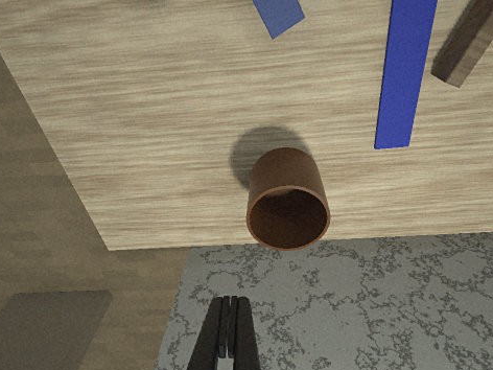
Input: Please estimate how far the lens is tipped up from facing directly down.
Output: 33 degrees.
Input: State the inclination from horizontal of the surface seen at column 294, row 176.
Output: 90 degrees.
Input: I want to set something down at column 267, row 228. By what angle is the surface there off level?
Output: 90 degrees.
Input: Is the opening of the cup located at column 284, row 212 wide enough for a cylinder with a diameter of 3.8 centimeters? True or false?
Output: True.
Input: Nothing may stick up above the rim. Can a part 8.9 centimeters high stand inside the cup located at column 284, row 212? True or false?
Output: False.
